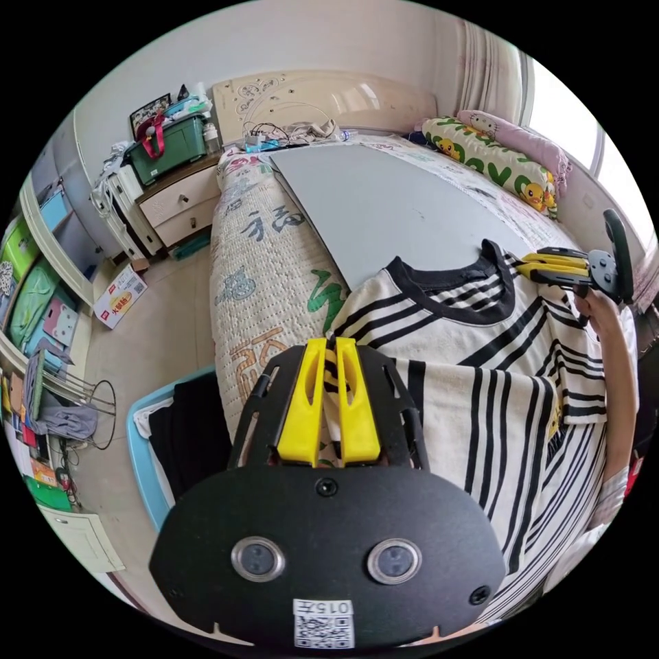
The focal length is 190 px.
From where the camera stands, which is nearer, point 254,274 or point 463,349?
point 463,349

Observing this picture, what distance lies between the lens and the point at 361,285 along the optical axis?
213mm

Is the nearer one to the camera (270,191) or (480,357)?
(480,357)

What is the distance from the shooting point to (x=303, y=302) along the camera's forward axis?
0.243 meters

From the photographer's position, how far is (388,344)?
0.187 metres

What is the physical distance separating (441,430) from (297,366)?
14.6cm

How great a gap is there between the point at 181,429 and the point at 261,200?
22.94 inches

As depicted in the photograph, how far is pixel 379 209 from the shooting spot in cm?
32.7

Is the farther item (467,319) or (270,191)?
(270,191)

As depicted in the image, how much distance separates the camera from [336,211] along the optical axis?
32.3 cm

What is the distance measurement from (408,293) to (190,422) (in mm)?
483

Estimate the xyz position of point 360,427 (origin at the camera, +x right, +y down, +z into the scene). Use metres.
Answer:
(0.011, 0.035, 0.070)

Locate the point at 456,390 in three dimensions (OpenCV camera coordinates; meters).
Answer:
(0.123, 0.054, 0.161)

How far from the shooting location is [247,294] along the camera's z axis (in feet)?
0.865

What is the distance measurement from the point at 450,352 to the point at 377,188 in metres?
0.436

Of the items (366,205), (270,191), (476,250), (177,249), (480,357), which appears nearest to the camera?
(480,357)

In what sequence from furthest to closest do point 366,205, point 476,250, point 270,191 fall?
point 270,191
point 366,205
point 476,250

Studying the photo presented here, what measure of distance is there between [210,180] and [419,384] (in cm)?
149.3

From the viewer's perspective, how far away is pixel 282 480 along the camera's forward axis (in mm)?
47

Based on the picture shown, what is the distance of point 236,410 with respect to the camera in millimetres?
196

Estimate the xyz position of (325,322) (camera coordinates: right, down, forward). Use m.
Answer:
(-0.006, -0.015, 0.227)

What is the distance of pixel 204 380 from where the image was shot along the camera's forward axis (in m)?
0.395

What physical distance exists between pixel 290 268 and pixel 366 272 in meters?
0.115
